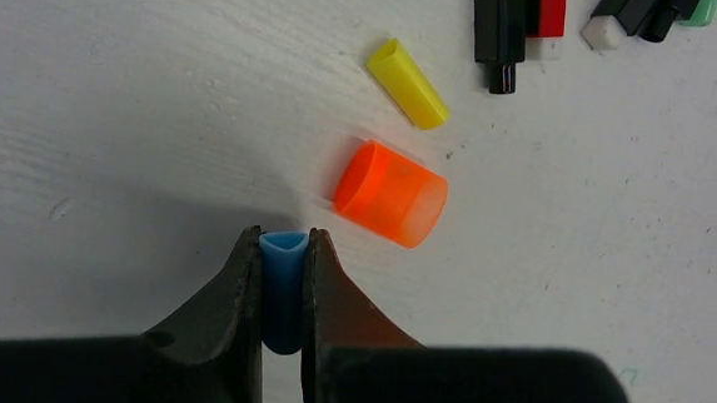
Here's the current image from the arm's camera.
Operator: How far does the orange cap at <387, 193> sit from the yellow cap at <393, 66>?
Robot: The vector from the yellow cap at <393, 66> to the orange cap at <387, 193> has a length of 38 mm.
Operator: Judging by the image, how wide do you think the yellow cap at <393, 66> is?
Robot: A grasp on the yellow cap at <393, 66> requires a jaw opening of about 12 mm.
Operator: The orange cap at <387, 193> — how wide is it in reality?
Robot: From the image, the width of the orange cap at <387, 193> is estimated at 33 mm.
